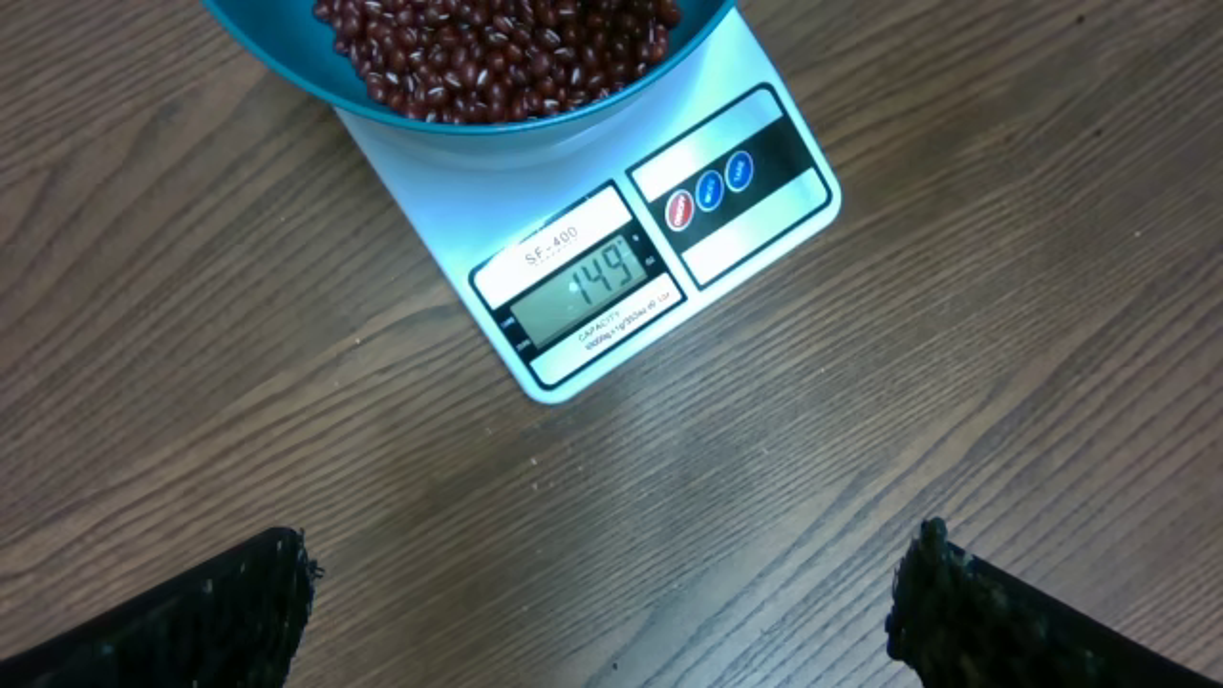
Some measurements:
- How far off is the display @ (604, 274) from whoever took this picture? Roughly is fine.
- ~25 cm
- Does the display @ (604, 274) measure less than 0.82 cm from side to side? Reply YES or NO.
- NO
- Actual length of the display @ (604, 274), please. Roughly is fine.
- ~5 cm
